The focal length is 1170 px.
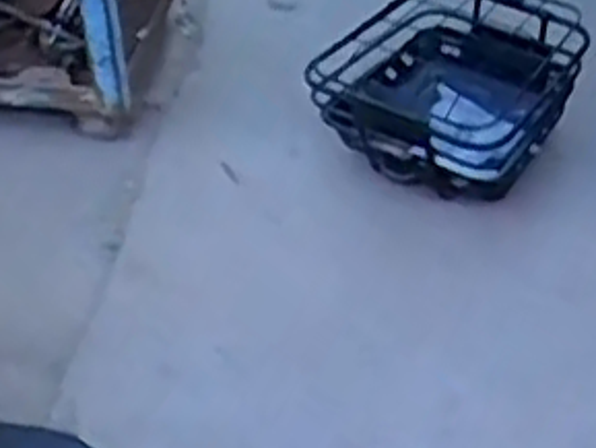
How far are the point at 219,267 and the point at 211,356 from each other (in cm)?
12.4

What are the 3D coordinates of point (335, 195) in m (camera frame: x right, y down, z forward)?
(0.047, -0.036, 1.470)

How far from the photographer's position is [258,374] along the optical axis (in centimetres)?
134.5

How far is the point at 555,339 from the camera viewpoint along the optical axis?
135.3 centimetres

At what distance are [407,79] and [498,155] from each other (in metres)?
0.210

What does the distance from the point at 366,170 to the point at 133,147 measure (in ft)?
1.055

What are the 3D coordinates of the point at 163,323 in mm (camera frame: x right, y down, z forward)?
(-158, 118, 1408)

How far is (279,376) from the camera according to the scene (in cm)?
133.4

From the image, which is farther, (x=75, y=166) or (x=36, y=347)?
(x=75, y=166)

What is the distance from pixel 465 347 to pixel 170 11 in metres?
0.707

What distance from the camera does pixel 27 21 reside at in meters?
1.617

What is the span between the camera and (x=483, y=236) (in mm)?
1420

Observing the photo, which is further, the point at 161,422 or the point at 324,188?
the point at 324,188

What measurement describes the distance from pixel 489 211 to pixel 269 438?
393 mm

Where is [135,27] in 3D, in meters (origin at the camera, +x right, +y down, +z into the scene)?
(-0.217, -0.263, 1.610)

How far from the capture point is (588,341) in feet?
4.400

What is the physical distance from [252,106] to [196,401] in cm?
46.9

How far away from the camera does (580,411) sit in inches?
50.06

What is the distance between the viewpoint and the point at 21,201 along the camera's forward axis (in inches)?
60.66

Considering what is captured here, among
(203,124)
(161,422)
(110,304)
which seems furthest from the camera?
(203,124)

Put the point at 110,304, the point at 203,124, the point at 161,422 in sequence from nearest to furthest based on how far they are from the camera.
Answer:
the point at 161,422
the point at 110,304
the point at 203,124

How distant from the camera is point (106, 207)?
5.024ft

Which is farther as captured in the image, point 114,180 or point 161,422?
point 114,180
